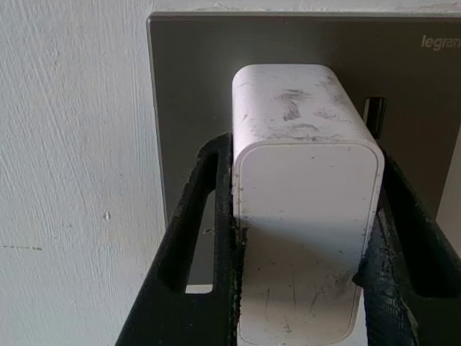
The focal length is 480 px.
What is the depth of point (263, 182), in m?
0.10
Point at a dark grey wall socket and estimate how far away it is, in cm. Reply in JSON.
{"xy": [400, 58], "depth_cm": 13.0}
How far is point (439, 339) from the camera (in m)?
0.07
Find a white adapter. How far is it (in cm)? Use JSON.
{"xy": [308, 160], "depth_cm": 9.4}
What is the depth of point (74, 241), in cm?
16.3
